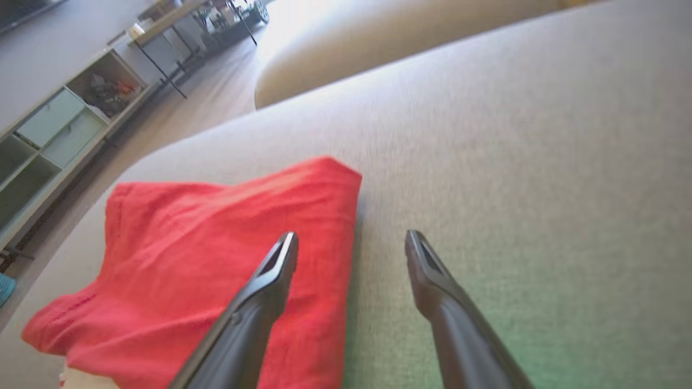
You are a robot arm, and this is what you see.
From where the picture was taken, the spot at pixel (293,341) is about 4 inches away.
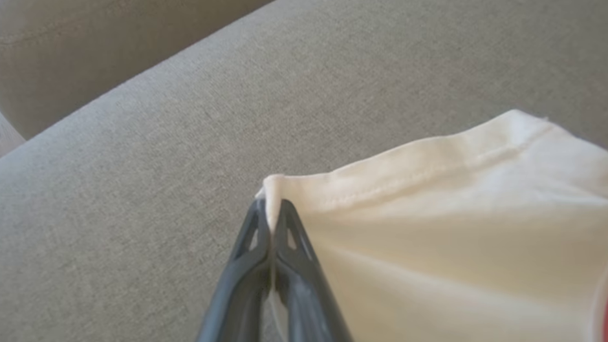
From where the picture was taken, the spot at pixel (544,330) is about 4 inches away.
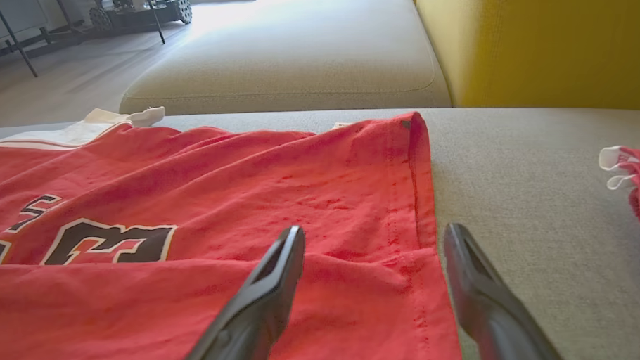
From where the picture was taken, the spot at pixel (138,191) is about 10 inches away.
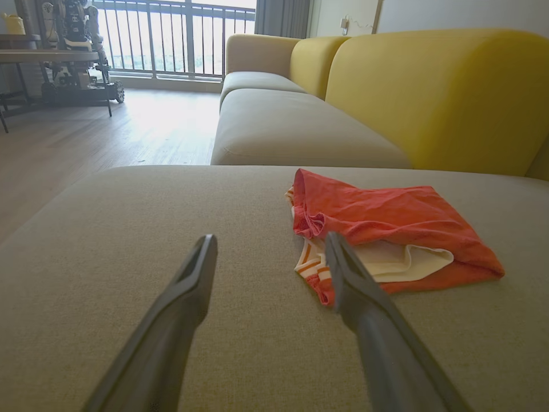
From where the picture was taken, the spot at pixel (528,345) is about 9 inches away.
